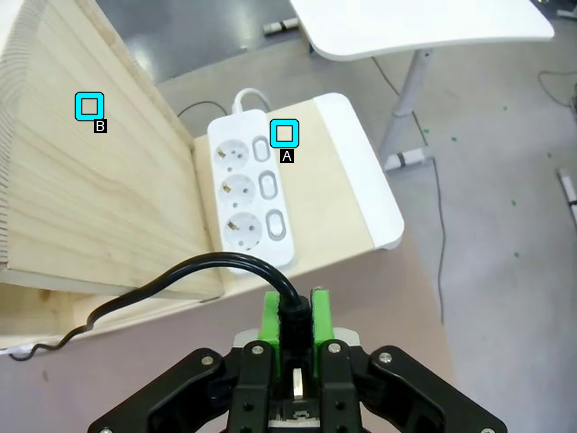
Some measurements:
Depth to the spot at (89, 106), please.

about 6.1 inches

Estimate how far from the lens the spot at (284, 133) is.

about 14.8 inches

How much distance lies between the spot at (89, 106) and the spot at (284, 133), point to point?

about 9.8 inches

